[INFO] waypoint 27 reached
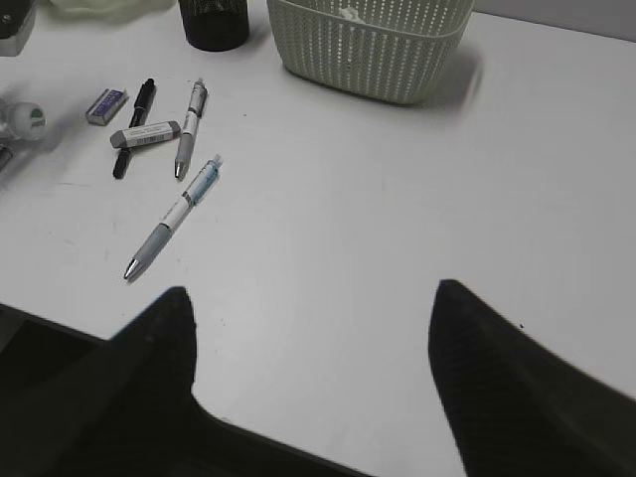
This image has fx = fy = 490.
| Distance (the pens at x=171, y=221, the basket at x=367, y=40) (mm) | 246 |
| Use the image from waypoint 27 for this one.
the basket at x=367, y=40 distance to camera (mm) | 462 |
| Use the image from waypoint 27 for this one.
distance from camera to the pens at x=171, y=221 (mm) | 411 |
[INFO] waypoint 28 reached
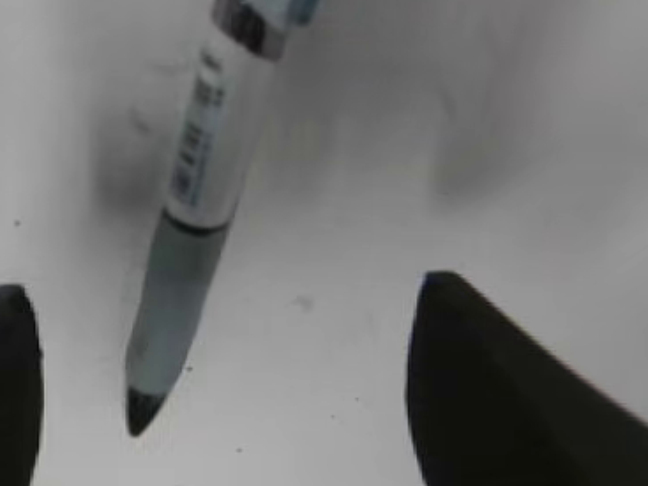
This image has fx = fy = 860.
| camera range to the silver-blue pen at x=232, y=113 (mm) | 125 |
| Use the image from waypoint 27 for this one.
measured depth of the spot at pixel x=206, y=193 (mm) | 435 |
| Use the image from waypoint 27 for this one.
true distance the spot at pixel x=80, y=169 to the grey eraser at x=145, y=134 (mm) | 66 |
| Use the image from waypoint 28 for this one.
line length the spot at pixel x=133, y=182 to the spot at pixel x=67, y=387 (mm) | 51 |
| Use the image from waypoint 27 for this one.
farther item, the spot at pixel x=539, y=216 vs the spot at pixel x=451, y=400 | spot at pixel x=539, y=216 |
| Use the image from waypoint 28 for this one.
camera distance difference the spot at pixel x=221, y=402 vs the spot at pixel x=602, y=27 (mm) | 43 |
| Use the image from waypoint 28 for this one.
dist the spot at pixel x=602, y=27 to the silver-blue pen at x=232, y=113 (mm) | 57 |
